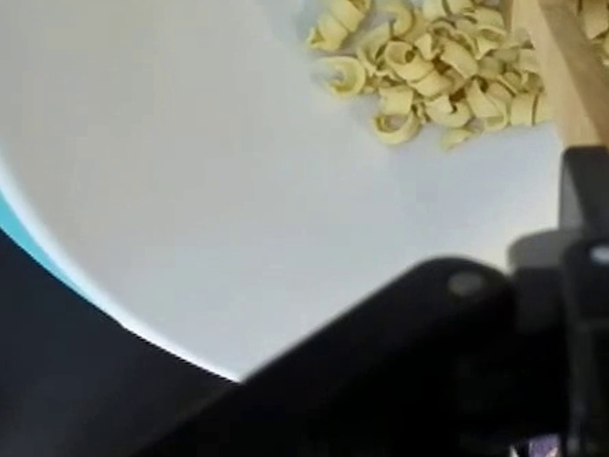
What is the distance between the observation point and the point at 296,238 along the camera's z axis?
41.4 centimetres

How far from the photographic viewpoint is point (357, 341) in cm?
11.3

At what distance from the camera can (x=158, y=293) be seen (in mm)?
375

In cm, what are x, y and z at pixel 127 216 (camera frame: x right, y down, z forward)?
(-6.1, -0.5, 37.4)

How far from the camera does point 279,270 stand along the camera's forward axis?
0.405m

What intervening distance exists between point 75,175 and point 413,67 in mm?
151

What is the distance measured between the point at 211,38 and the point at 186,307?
11.1 centimetres

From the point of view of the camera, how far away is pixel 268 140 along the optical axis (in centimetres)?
42.7

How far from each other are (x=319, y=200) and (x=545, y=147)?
0.100 meters

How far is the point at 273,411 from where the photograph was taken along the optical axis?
10.4 cm

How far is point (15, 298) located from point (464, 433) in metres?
0.506

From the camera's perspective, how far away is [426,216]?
17.03 inches

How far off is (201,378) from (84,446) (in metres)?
0.100

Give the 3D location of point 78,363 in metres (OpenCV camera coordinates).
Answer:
(-0.127, 0.076, 0.622)

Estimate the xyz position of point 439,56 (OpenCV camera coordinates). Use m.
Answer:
(0.059, -0.074, 0.427)

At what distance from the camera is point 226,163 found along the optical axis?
410mm

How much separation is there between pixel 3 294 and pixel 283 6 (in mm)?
261

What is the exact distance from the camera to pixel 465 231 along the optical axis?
16.80 inches
